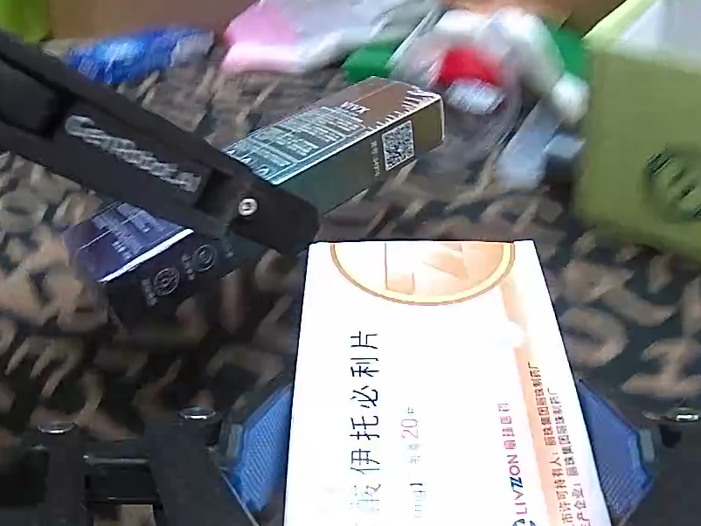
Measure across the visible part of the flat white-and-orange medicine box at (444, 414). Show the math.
Physical size ≈ 4.7 cm
Endpoints: (291, 413), (582, 415)
Apparent size = sqrt((582 - 291)^2 + (415 - 413)^2) = 291 px
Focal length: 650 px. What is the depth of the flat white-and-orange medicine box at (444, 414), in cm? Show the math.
Distance from the camera = focal length * physical size / apparent size = 650 * 4.7 / 291 = 10.5 cm
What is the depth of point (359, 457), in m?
0.092
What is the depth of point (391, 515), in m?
0.084
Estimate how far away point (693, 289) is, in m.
0.229
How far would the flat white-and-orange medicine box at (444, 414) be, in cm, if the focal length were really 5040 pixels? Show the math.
Distance from the camera = focal length * physical size / apparent size = 5040 * 4.7 / 291 = 81.4 cm
